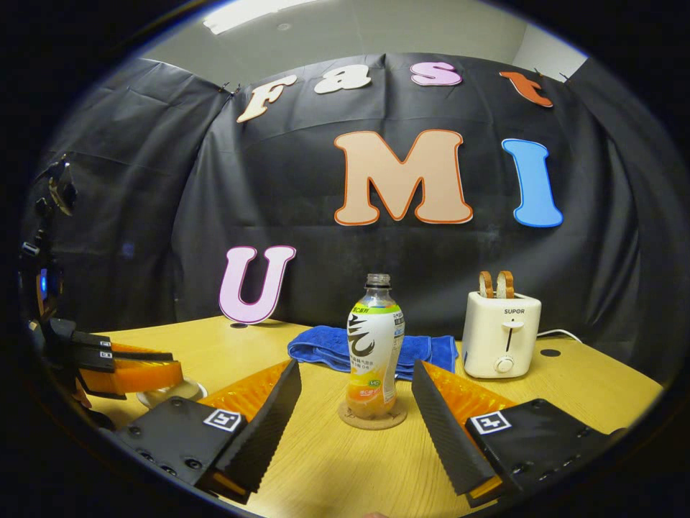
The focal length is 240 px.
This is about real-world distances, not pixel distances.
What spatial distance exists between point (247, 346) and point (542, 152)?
103.1 cm

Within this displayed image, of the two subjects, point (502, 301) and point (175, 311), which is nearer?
point (502, 301)

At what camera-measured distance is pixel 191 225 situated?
0.849 metres

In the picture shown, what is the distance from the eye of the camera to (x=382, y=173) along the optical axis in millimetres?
607

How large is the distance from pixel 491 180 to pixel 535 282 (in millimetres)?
336

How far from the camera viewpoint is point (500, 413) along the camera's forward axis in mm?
56

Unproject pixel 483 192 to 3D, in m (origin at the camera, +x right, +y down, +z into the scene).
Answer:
(0.365, -0.206, 0.510)

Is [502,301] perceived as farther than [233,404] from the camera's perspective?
Yes

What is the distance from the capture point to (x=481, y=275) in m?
0.419

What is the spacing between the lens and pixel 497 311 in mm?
303

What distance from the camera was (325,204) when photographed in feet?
2.233

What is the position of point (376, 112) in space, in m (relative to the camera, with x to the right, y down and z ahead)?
(0.093, -0.567, 0.631)

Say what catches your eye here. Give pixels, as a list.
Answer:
- water bottle (374, 345)

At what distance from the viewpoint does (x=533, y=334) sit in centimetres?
27.0

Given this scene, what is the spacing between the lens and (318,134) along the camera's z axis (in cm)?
69.3

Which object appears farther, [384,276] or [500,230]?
[500,230]

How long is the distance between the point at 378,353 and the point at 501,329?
230 mm

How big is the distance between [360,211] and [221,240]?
58.9 centimetres
